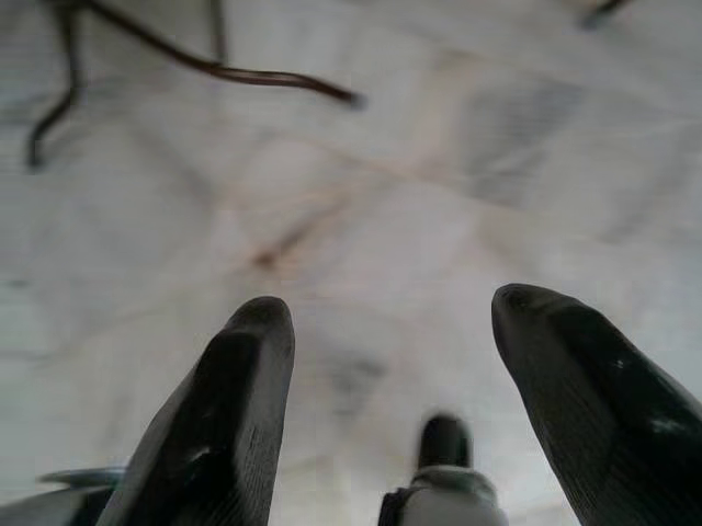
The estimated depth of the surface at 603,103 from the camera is 0.784 m.
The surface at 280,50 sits 0.856 m from the camera.
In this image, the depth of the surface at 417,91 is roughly 0.801 m.
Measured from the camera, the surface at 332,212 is 0.774 m away.
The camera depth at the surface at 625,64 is 0.794 m.
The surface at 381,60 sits 0.821 m from the camera.
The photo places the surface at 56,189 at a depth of 0.864 m.
